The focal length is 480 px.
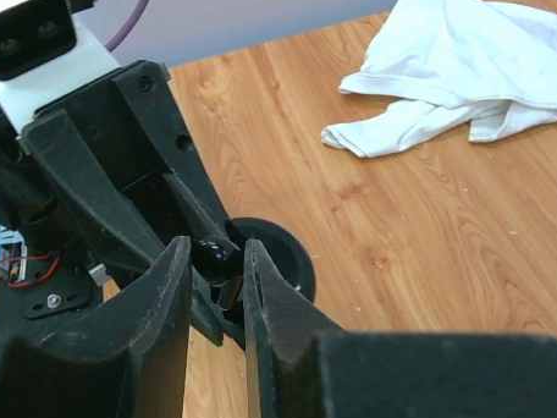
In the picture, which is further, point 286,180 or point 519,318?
point 286,180

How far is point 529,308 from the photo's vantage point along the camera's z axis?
43.6 cm

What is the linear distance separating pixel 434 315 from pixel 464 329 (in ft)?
0.088

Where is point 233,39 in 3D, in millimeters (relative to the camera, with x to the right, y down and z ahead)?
(-71, -270, 742)

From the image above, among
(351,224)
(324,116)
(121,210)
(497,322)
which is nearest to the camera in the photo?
(121,210)

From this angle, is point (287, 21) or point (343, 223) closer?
point (343, 223)

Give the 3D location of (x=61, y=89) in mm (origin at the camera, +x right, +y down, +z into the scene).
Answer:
(-101, -55, 210)

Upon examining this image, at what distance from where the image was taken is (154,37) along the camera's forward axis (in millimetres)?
700

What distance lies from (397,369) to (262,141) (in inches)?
22.35

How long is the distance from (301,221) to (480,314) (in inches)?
7.44

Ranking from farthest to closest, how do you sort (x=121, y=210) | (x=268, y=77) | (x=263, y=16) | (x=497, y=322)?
1. (x=263, y=16)
2. (x=268, y=77)
3. (x=497, y=322)
4. (x=121, y=210)

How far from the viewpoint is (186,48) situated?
2.386ft

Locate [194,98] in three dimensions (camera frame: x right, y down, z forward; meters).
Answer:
(-0.118, -0.156, 0.657)

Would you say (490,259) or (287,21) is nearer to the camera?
(490,259)

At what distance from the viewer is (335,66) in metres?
0.670

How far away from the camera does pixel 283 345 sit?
0.073 metres

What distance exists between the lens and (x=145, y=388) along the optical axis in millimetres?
61

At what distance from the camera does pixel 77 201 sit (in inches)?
7.81

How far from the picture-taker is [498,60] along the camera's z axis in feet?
1.830

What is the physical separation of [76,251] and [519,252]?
445 millimetres

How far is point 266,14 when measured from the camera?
2.382 feet

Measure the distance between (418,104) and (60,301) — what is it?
461mm

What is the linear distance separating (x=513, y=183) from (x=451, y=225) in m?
0.089
